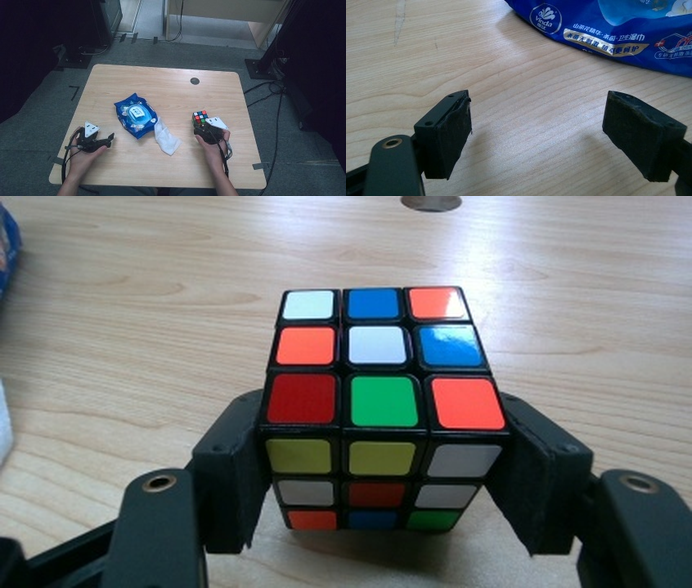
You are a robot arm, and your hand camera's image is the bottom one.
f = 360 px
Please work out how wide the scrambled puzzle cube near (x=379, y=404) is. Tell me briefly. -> About 5.1 cm.
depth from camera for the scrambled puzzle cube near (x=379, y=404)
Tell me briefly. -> I'd say 7.4 cm.
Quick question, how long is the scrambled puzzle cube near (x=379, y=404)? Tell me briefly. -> Estimated 7.3 cm.
